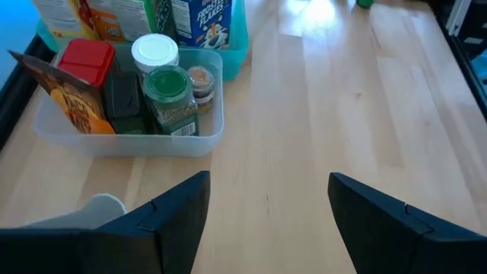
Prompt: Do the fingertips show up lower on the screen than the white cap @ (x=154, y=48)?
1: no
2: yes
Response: 2

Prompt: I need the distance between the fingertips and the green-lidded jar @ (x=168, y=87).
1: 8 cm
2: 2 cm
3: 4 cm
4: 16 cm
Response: 4

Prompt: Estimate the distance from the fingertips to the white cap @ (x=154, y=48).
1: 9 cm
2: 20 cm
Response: 2

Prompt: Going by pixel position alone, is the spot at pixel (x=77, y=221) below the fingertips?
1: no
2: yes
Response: 2

